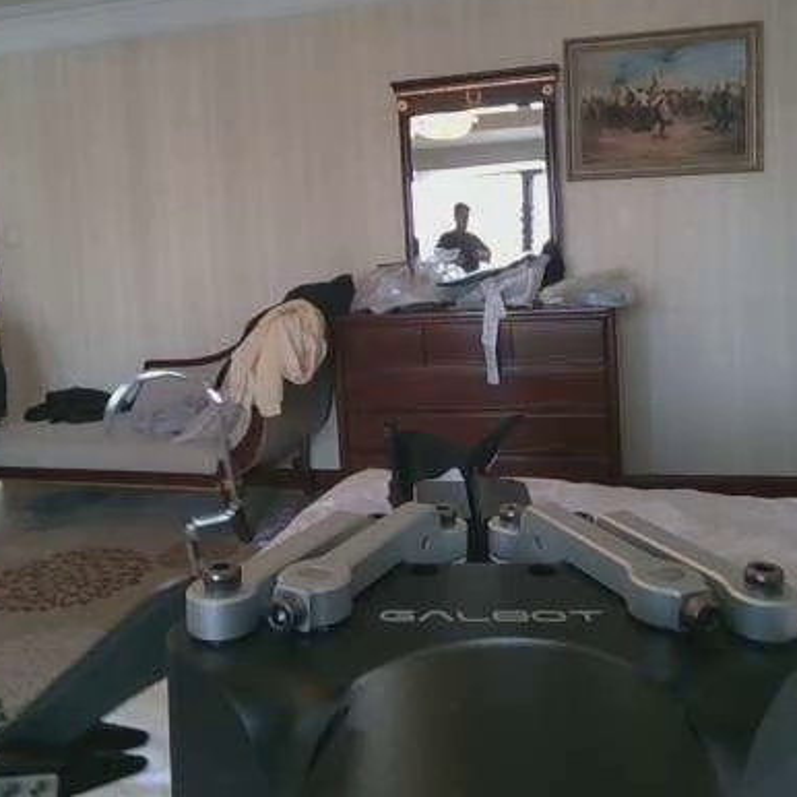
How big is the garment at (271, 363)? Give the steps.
Real size ≈ 48.1 cm
Edges: (239, 403), (317, 310)
Apparent size = √((317 - 239)² + (403 - 310)²) = 121 px
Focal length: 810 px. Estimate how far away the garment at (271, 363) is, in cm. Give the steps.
Distance = focal length × real size / apparent size = 810 × 48.1 / 121 = 322.0 cm
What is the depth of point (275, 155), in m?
3.95
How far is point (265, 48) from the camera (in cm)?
392.0
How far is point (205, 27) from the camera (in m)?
4.00
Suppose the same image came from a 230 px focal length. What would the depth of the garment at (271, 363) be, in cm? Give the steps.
Distance = focal length × real size / apparent size = 230 × 48.1 / 121 = 91.4 cm
